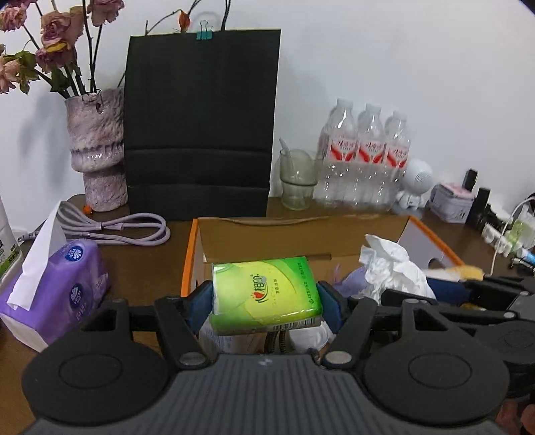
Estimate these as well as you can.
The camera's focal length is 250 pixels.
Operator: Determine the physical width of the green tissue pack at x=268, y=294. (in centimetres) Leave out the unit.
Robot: 6.1
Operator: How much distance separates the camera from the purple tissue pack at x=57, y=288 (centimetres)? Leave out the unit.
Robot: 17.2
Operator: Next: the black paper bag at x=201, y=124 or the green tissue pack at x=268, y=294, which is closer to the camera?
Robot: green tissue pack
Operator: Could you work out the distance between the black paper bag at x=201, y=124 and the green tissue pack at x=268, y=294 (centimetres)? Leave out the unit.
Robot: 31.4
